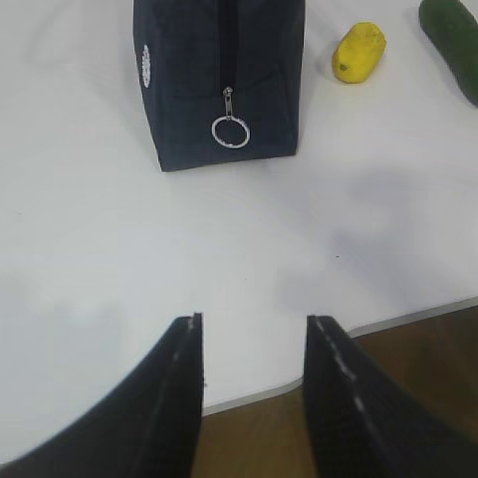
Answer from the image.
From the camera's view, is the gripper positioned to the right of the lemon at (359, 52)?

no

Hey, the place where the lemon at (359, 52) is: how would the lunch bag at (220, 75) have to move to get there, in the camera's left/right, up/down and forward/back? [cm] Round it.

right: 13 centimeters, up: 6 centimeters and forward: 12 centimeters

